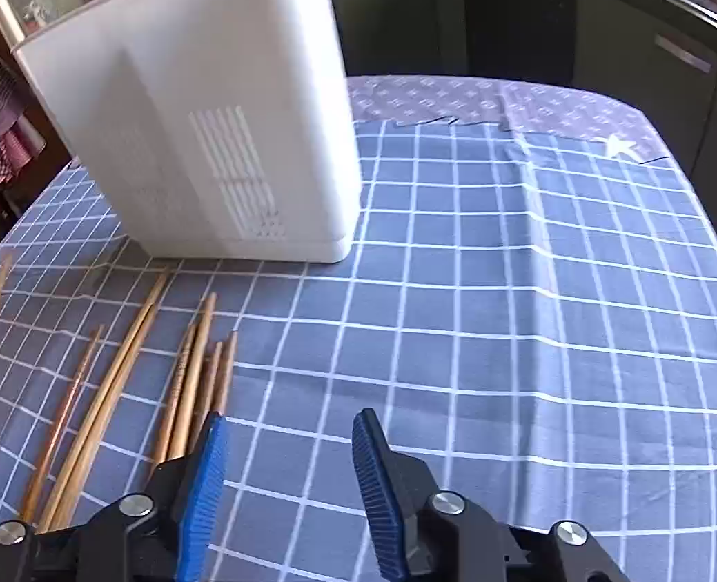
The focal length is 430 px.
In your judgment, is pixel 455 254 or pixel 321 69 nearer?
pixel 321 69

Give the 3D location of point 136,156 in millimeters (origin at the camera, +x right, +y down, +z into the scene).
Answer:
(-103, -67, 177)

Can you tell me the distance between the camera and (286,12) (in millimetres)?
120

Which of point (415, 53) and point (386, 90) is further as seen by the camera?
point (415, 53)

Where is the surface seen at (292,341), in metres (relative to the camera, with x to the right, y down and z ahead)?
(-0.030, 0.023, 0.194)

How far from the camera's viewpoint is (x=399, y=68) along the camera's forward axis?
162.8 centimetres

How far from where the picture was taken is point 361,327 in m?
0.20

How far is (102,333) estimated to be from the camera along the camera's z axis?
0.689 feet

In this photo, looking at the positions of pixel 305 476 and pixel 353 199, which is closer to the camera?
pixel 305 476

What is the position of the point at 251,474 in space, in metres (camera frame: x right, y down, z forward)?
(-0.041, 0.073, 0.154)

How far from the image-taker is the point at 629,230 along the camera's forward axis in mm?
218

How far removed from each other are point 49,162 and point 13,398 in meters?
1.23

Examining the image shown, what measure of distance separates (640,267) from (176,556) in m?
0.24

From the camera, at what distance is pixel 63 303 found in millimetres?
232

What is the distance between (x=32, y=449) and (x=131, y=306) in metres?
0.10

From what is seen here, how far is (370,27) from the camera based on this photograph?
1.47 m

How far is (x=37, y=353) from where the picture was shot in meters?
0.21

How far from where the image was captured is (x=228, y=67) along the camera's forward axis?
13.7 cm

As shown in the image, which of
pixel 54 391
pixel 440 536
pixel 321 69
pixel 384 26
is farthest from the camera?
pixel 384 26

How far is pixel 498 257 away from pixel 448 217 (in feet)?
0.13

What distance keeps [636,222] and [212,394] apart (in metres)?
0.26

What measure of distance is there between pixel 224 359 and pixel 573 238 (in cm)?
19.8

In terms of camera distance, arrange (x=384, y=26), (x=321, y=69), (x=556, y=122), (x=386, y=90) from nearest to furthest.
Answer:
(x=321, y=69), (x=556, y=122), (x=386, y=90), (x=384, y=26)
